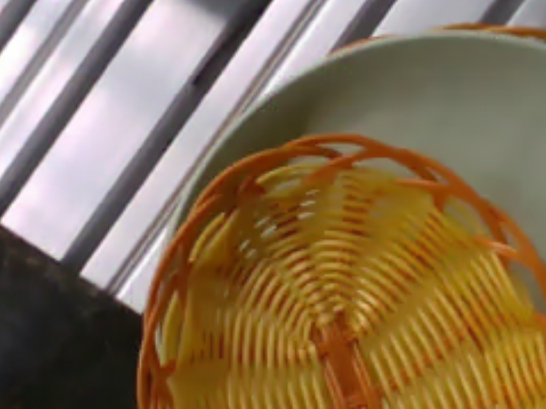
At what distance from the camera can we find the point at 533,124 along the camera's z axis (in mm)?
362

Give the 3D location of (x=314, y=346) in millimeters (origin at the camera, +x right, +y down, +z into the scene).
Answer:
(15, 53, 384)

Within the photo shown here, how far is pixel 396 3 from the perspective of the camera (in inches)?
16.00

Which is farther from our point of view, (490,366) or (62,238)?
(62,238)

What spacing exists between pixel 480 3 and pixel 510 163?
70mm

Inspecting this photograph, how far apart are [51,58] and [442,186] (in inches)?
6.50

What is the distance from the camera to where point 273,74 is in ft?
1.34

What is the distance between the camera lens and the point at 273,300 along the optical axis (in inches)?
15.09

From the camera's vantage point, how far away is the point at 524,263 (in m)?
0.37

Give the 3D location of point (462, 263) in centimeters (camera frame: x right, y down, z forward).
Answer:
(6.9, 2.2, 38.0)

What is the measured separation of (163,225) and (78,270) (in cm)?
3.9

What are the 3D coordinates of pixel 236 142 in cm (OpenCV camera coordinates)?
(-1.3, -2.1, 36.1)

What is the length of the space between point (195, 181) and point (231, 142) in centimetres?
1.9

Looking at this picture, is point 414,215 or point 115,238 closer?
point 414,215

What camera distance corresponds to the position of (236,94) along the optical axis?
0.41 meters

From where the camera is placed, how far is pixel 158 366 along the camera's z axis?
0.36 m

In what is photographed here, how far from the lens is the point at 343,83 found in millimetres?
361

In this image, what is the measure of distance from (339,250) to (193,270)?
0.06 metres

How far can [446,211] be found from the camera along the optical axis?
380mm

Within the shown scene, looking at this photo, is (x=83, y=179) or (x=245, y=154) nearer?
(x=245, y=154)
